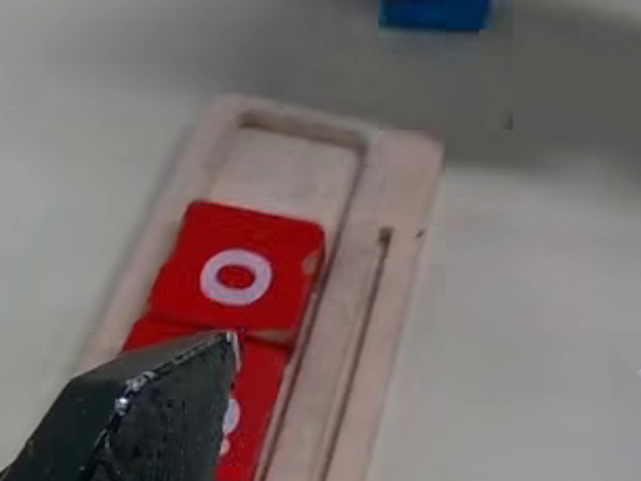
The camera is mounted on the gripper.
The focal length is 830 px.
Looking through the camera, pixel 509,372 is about 17 cm away.
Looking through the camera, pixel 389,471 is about 16 cm away.
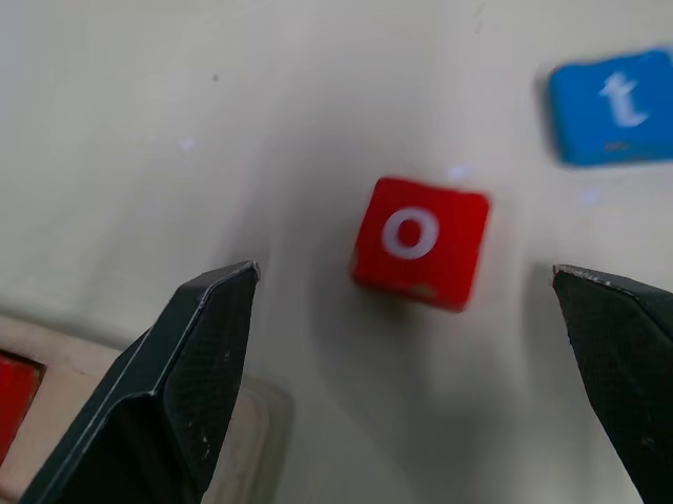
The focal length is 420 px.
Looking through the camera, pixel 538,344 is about 10 cm away.
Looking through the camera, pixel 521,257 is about 10 cm away.
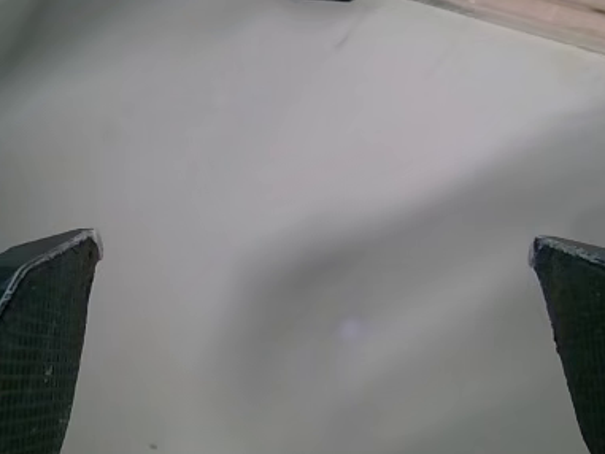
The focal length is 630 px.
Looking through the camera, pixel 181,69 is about 22 cm away.
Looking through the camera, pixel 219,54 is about 22 cm away.
